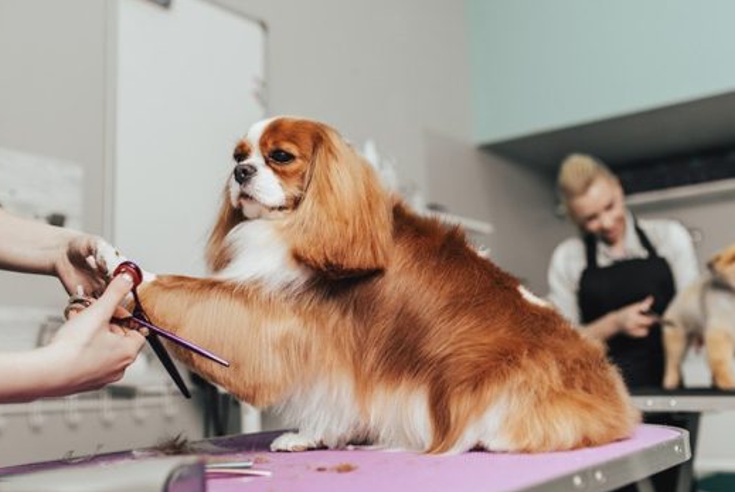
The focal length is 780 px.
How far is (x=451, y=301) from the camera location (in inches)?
45.1

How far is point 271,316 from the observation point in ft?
3.69

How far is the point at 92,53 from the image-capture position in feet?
7.20

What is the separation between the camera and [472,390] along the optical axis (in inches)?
42.1

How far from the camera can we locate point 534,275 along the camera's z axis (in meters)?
4.25

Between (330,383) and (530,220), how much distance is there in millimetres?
3349

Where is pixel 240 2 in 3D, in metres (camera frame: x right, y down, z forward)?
(-0.45, -0.85, 2.73)

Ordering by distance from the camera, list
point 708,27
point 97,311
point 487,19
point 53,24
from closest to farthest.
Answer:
1. point 97,311
2. point 53,24
3. point 708,27
4. point 487,19

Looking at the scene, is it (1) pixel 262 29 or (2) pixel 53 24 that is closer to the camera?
(2) pixel 53 24

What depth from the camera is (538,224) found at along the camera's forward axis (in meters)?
4.42

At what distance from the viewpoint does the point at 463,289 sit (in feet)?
3.80

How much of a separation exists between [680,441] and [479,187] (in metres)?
2.85

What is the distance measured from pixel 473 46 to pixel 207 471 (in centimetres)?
354

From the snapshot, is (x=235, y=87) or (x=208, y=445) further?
(x=235, y=87)

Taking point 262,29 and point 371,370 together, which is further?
point 262,29

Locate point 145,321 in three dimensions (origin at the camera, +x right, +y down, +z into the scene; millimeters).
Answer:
(-278, 94, 978)

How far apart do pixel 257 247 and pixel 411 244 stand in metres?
0.24

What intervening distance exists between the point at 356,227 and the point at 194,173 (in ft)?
4.51

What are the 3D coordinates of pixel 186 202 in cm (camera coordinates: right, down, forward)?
(-55, -13, 239)

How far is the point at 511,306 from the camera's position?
116cm

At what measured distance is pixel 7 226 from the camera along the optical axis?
1188 millimetres

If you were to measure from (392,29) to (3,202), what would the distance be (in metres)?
2.08

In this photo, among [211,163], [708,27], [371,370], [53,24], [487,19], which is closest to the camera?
[371,370]
